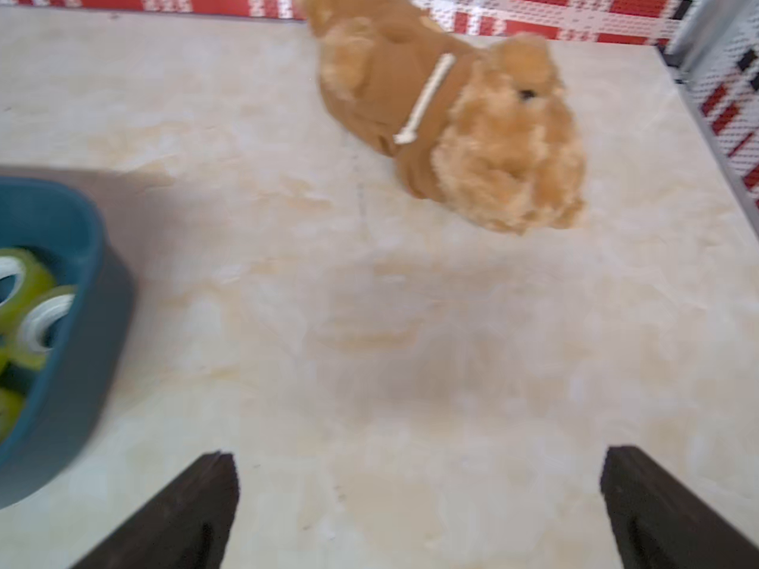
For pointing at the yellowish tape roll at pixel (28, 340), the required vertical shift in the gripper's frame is down.
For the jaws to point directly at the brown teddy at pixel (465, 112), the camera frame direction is up.
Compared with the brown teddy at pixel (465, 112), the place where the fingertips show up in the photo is lower.
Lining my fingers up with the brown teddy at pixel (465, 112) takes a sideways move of 0.032 m to the right.
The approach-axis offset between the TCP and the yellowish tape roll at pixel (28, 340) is 0.130 m.
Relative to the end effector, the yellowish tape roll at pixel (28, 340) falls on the left.
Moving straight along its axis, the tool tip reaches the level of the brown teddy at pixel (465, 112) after 0.204 m.
